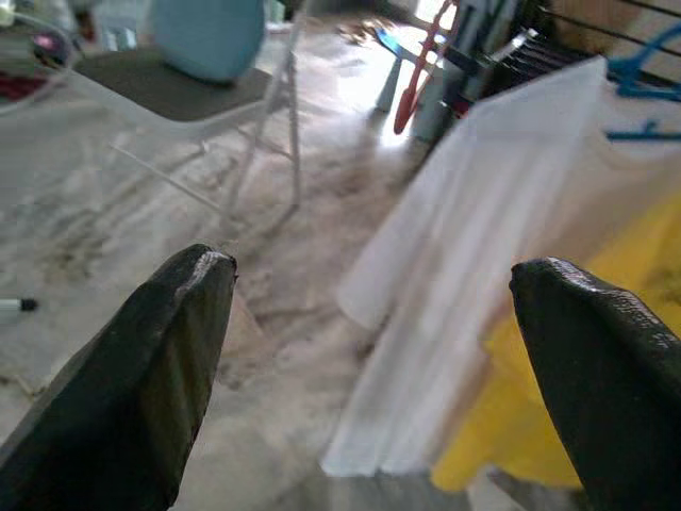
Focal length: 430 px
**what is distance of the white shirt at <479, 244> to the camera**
40.6 centimeters

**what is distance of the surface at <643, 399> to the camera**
6.3 centimeters

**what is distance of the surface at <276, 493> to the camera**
77.0 centimeters

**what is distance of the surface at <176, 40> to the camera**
89.8 centimeters

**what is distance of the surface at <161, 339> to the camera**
6.3 centimeters

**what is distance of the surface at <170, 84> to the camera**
88.8 centimeters

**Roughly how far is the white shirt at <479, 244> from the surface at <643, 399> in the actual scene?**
35.5 centimeters

